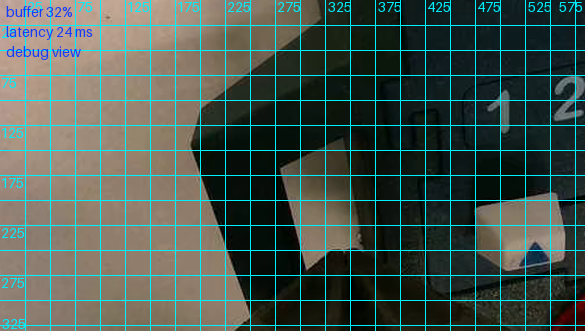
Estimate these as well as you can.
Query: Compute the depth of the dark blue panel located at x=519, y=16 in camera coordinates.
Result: about 94 mm
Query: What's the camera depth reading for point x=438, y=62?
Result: about 98 mm
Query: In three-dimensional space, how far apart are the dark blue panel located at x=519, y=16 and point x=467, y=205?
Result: about 43 mm
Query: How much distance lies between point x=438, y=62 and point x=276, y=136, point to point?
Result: about 35 mm
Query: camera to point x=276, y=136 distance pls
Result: about 103 mm
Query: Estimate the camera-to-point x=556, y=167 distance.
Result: about 110 mm
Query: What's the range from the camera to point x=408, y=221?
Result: about 115 mm
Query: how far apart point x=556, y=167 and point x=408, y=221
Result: about 35 mm
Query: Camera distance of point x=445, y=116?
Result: about 103 mm
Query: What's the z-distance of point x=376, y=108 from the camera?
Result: about 102 mm
